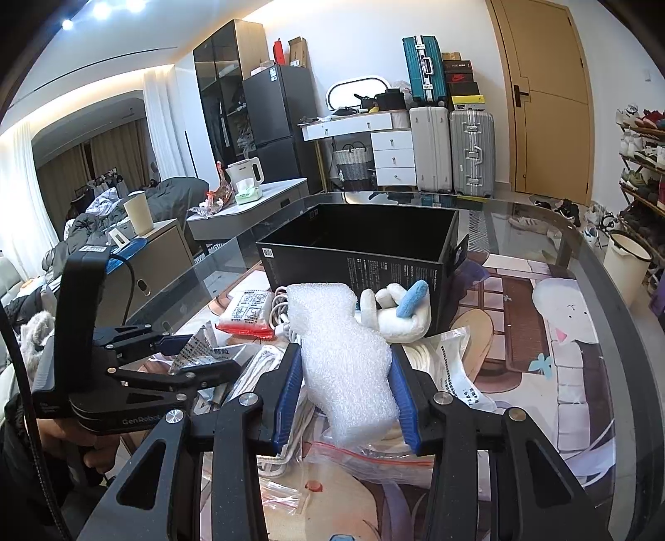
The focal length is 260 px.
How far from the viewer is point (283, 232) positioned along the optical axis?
270mm

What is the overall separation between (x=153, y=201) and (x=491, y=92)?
2.923 m

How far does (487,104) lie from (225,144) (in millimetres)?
2784

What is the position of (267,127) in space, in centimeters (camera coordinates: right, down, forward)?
(-76.3, -156.5, 204.0)

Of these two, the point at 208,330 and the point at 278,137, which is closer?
the point at 208,330

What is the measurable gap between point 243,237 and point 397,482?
513mm

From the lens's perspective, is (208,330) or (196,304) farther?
(196,304)

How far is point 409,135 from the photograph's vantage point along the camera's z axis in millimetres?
1688

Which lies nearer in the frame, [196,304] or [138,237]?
[196,304]

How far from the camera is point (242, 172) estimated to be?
4.048ft

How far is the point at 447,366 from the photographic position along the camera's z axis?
163 millimetres

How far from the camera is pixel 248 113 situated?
201.2cm

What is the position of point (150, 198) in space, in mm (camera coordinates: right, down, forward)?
(-1593, -737, 1532)

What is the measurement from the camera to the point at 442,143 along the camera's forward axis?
159.7 cm

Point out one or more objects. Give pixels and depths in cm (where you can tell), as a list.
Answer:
- illustrated mat (574, 333)
- zip bag (374, 454): 12.8 cm
- grey side table (258, 208): 113.4 cm
- white plush toy (391, 311): 17.6 cm

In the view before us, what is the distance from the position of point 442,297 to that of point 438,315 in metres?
0.016

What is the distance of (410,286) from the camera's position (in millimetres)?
184

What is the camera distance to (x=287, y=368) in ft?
0.315
